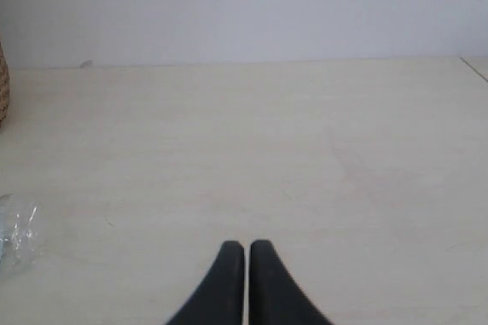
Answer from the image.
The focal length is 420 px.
Q: In image terms, is the bottle seen at (8, 215) left of the end effector?
1) No
2) Yes
A: 2
Q: Compute the distance along the gripper's forward axis from the finger tips to the bottle seen at (8, 215).
1) 4.2 centimetres
2) 13.5 centimetres
3) 7.6 centimetres
4) 24.3 centimetres
A: 4
